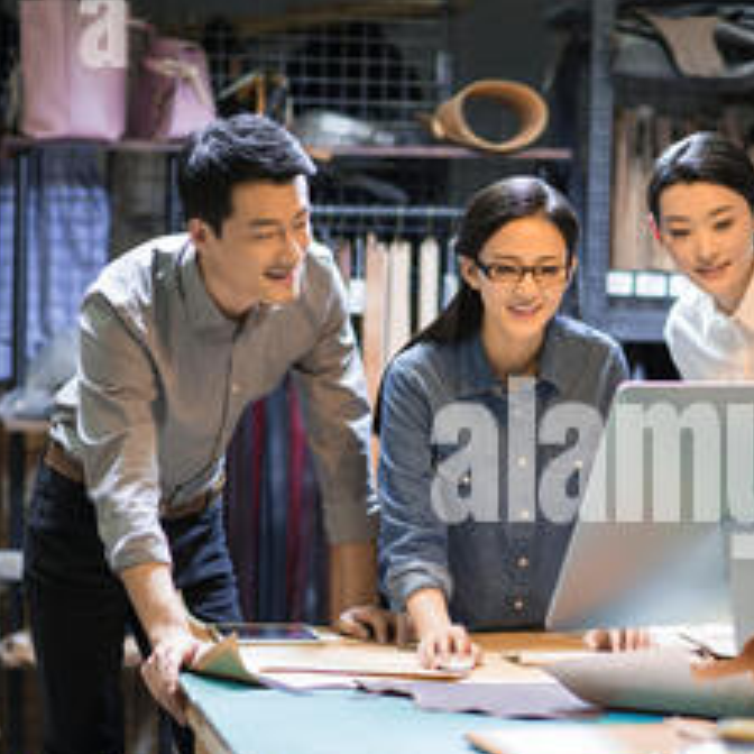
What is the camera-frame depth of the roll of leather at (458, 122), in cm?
498.0
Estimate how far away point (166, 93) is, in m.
5.008
